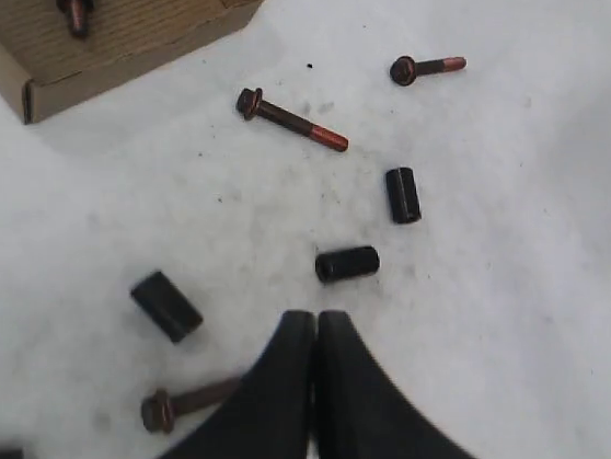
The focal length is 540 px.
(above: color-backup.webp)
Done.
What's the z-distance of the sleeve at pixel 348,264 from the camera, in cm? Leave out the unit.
30.3
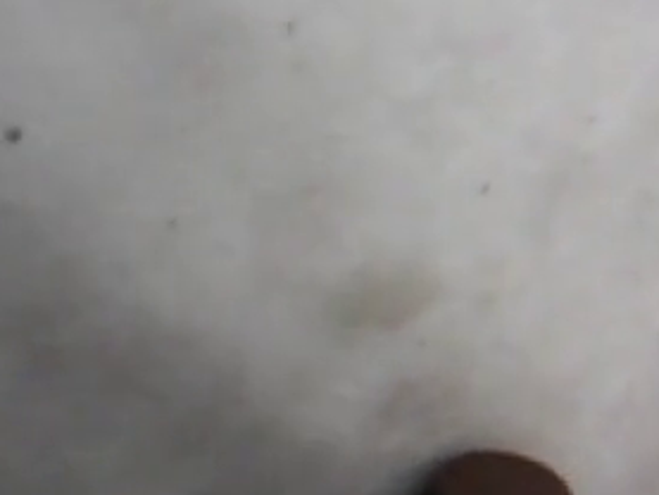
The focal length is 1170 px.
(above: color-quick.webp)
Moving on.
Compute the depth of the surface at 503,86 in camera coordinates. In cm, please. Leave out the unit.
10.4
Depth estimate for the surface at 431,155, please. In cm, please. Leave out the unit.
10.2
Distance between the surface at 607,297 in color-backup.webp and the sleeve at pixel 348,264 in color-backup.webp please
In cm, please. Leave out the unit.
22.9
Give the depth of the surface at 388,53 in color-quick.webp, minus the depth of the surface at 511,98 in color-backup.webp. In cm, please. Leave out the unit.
-33.6
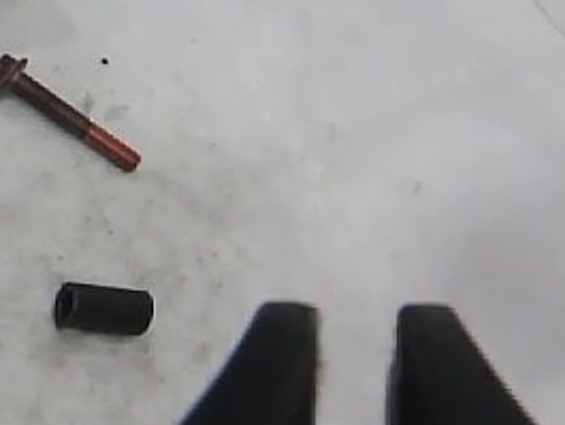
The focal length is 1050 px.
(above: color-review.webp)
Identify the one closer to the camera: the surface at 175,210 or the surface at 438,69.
surface at 175,210
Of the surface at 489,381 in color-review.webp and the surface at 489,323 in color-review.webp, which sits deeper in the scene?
surface at 489,323 in color-review.webp
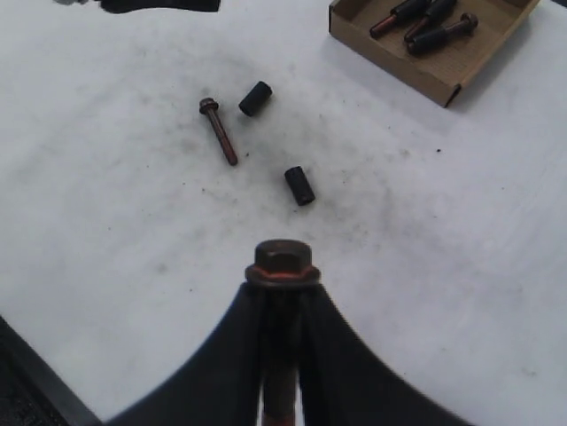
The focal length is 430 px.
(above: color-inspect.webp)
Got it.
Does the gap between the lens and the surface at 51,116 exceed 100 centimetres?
Nope.
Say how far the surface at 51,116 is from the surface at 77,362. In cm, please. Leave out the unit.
24.9
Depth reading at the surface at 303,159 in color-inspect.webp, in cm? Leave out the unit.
42.4
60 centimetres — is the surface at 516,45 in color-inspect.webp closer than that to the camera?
Yep.
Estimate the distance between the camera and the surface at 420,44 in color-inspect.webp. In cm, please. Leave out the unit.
43.8
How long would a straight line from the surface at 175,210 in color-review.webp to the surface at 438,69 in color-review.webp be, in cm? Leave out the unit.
27.7
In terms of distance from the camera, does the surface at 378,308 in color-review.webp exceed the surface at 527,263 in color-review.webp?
Nope.
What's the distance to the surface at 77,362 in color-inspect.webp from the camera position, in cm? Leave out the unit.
37.7
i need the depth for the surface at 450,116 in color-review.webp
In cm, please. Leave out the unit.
67.1
